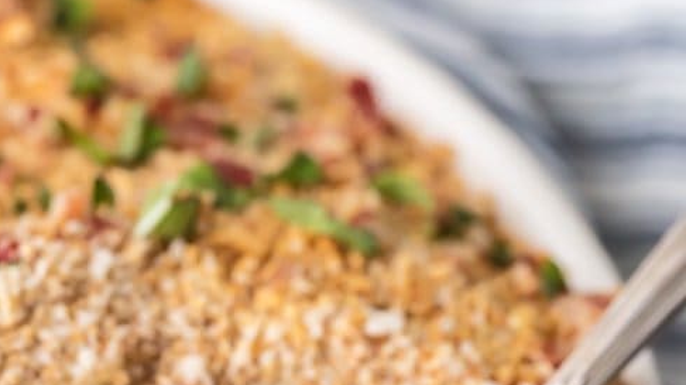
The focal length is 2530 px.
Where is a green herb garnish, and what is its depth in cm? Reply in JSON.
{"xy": [325, 223], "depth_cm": 60.8}
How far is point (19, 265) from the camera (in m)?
0.58
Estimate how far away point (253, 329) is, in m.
0.59
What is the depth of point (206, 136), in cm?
64.8
